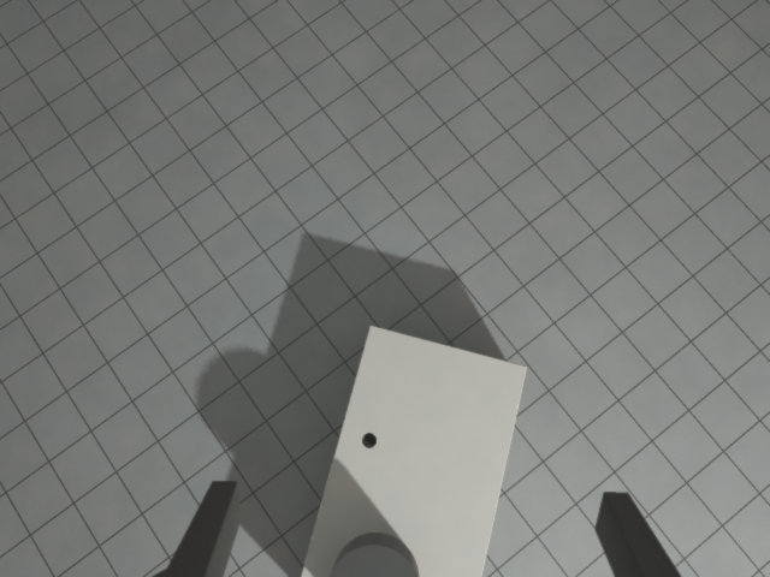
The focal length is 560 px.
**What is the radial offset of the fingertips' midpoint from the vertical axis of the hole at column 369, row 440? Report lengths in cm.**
2.1 centimetres

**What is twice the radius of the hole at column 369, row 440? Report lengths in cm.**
0.8 centimetres

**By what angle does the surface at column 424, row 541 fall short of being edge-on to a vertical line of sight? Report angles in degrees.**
90 deg

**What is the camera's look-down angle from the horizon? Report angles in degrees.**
78 deg

